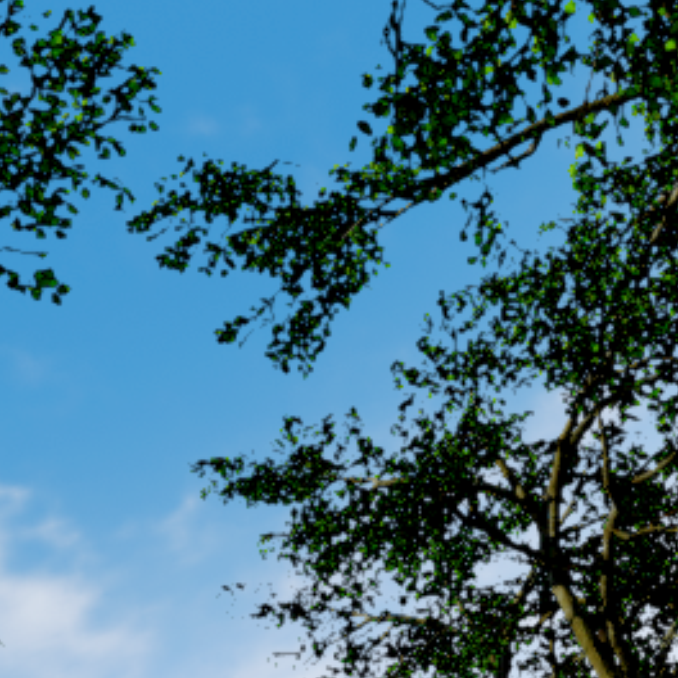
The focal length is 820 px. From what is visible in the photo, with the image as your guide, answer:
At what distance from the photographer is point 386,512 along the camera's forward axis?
16617mm

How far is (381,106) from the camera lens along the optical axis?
6.77 metres

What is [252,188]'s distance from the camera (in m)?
13.0

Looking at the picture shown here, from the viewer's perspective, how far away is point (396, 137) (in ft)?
22.9

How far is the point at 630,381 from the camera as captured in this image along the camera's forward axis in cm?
1179

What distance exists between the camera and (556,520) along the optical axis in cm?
1673

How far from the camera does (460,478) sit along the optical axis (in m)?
16.1

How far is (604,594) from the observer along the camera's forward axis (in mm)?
14374
